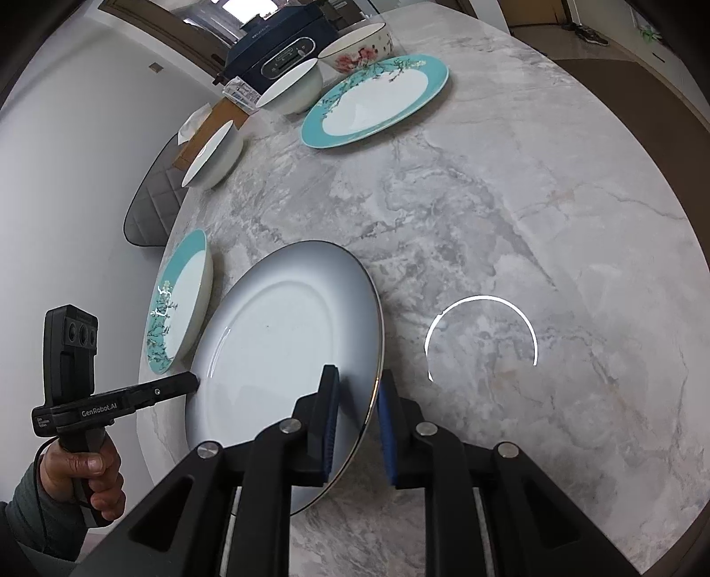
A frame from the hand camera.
Is there a grey plate in this image? (yes/no) Yes.
Estimate the distance that separates the point at x=355, y=429 and the marble table at x=510, y=222. Report lengths in mm. Answer 'not visible' if you can't see it. 139 mm.
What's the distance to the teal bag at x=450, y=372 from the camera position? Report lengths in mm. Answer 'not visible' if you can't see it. not visible
Taking 49 mm as the threshold, is the point at x=556, y=240 beyond it from the camera? (yes/no) Yes.
Camera-to-point at x=274, y=510 range? Report lengths in mm. 45 mm.
